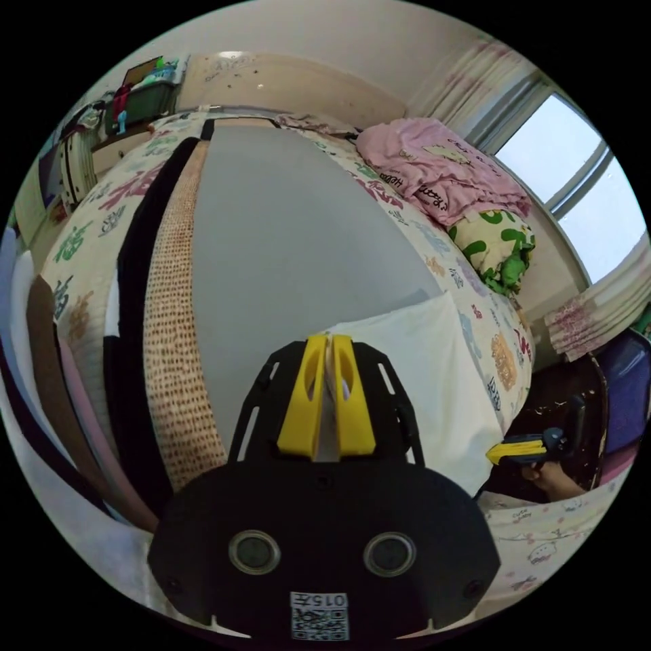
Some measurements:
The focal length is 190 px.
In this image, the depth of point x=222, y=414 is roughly 17.7 cm.
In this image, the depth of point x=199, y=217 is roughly 27.5 cm.
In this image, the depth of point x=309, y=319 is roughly 26.3 cm.
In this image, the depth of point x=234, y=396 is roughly 18.8 cm.
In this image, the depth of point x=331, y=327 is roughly 26.5 cm.
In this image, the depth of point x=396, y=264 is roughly 41.2 cm.
